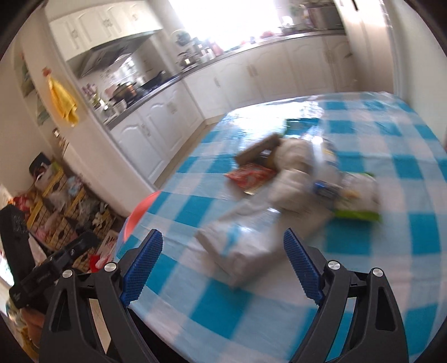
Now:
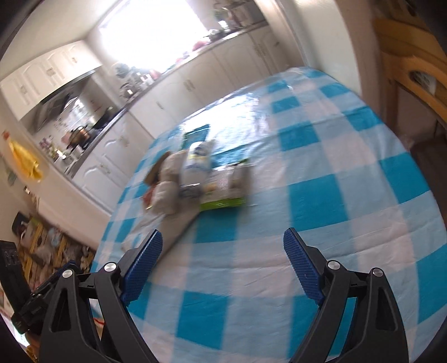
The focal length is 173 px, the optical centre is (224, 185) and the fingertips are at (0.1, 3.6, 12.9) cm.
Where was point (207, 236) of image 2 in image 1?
[338, 246]
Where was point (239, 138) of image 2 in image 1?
[354, 147]
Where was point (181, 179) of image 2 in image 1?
[317, 174]
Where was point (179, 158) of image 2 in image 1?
[308, 147]
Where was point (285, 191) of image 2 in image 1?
[406, 218]
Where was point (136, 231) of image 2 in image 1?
[228, 220]
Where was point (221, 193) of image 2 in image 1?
[363, 204]
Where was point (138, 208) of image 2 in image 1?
[220, 187]
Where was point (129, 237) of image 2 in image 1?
[215, 225]
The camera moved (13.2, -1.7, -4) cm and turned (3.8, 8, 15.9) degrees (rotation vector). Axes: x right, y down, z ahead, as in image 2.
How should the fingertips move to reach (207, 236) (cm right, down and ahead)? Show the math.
Same point in image 1: (338, 246)
Lens distortion: too large to triangulate
Depth ≈ 19.2 cm
Right of the camera ≈ -2.0 cm
Down from the camera ≈ 5.9 cm
From the fingertips = (right, down, depth) - fingertips = (-2.0, 5.9, 19.2) - (0.1, 3.6, 12.9) = (-2.1, 2.3, 6.3) cm
If I closed now, would that point be between the fingertips? no
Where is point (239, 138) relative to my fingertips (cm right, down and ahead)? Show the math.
Same point in image 1: (354, 147)
Lens distortion: too large to triangulate
Depth ≈ 29.2 cm
Right of the camera ≈ 2.6 cm
Down from the camera ≈ -8.1 cm
From the fingertips = (right, down, depth) - fingertips = (2.6, -8.1, 29.2) - (0.1, 3.6, 12.9) = (2.5, -11.7, 16.3) cm
If I closed now, would that point be between the fingertips? no
